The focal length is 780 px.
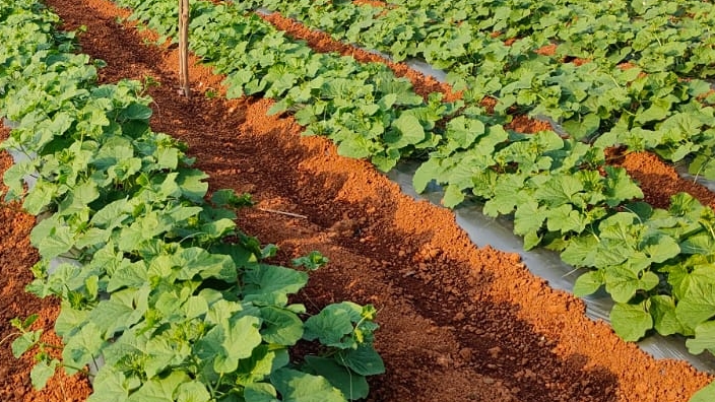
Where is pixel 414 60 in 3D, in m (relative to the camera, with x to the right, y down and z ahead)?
(0.54, -1.45, 8.44)

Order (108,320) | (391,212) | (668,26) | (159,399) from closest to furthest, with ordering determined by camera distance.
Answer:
(159,399) → (108,320) → (391,212) → (668,26)

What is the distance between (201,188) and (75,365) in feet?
4.51

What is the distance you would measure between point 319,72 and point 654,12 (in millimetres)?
5500

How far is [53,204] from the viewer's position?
402 cm

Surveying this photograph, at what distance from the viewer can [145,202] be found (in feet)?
10.5

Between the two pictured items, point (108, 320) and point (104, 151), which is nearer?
point (108, 320)

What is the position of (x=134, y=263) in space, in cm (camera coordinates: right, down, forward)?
(-84, 23, 284)

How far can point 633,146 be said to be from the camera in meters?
5.40

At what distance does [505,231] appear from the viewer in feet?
14.8

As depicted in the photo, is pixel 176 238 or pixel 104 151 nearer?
pixel 176 238

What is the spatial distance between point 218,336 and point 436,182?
292 centimetres

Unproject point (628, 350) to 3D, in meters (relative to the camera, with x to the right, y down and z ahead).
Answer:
(1.12, 0.64, 3.61)

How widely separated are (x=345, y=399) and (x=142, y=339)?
25.9 inches

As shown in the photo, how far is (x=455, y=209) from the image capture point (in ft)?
15.6

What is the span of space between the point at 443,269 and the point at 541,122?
2586mm

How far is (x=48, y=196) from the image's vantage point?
12.1 ft

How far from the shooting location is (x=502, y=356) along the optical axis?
370 cm

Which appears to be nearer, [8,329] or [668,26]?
[8,329]

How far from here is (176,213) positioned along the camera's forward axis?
10.1 feet

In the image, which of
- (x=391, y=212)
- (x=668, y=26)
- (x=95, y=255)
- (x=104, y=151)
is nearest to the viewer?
(x=95, y=255)

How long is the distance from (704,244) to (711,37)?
19.3 ft

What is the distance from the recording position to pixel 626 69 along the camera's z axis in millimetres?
7701
